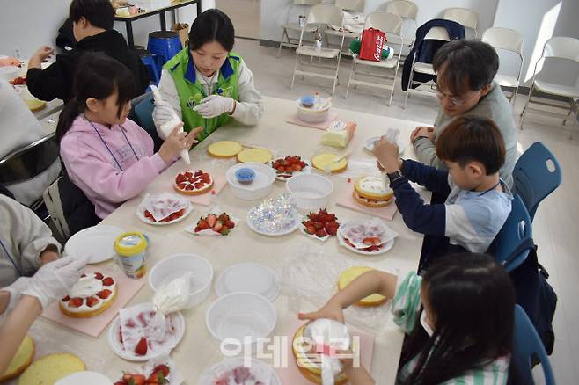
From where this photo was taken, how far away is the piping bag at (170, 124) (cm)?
188.4
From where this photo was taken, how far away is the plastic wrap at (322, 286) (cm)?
140.2
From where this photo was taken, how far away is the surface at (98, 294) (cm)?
130.7
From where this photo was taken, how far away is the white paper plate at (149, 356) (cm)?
119.0
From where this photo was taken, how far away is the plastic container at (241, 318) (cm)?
130.9
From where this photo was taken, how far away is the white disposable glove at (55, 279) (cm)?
123.3
